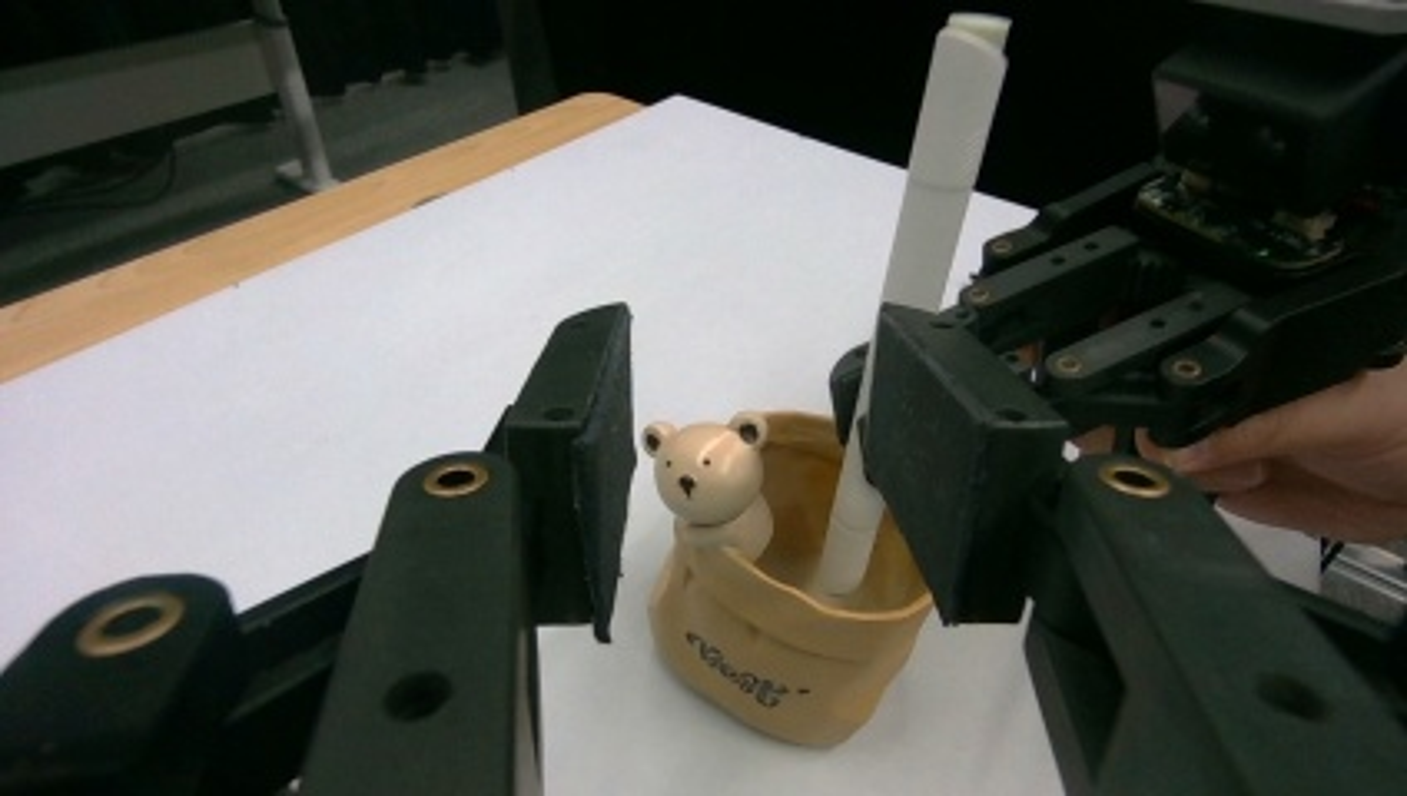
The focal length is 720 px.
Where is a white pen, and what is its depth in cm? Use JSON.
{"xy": [930, 220], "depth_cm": 15.0}
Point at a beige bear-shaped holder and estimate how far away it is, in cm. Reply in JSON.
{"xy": [788, 655], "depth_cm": 19.0}
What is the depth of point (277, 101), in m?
1.97
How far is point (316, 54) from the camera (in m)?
2.02
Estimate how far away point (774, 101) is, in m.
1.06
